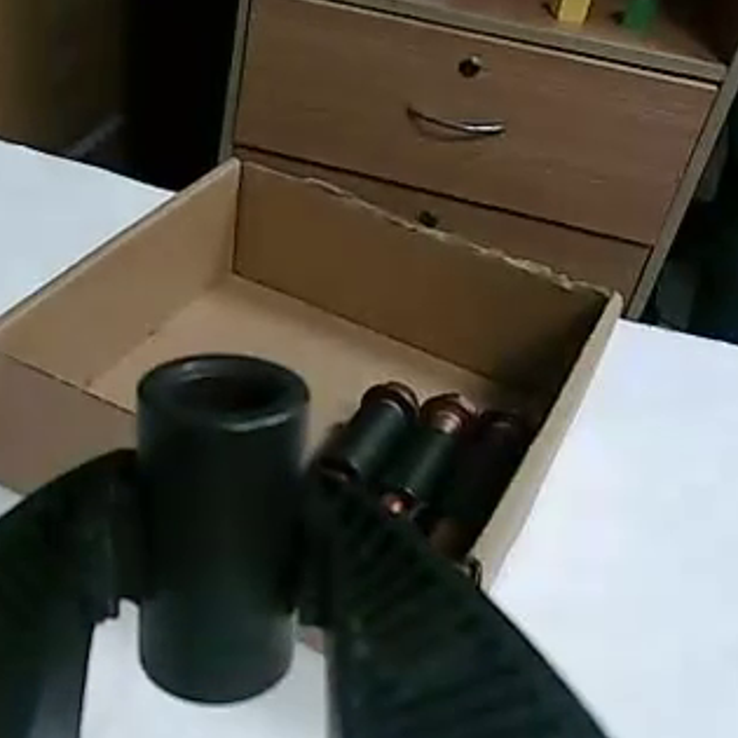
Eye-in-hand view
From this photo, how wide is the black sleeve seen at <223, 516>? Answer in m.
0.018 m.

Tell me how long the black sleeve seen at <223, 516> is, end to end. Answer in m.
0.042 m.

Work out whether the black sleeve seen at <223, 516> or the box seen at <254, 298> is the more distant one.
The box.

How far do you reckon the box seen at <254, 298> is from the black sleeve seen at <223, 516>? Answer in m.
0.304 m.

